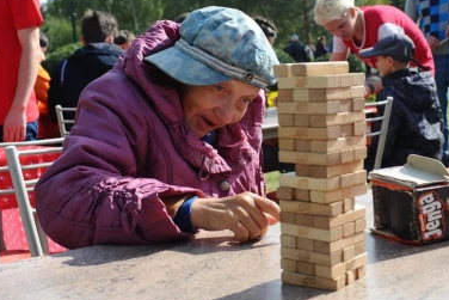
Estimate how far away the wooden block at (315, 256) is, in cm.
126.5
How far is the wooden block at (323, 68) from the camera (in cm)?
125.1
